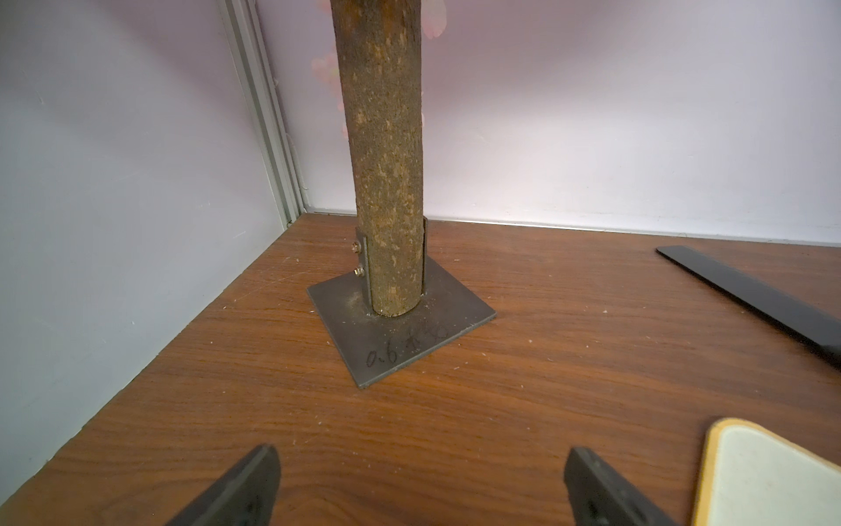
The horizontal offset in the image from the tool tip to the dark square metal plate at (x=401, y=336) is 1.6 centimeters to the left.
The gripper is lined up with the tree trunk at (x=382, y=159) once it moves 2.5 centimeters to the left and 6.5 centimeters up.
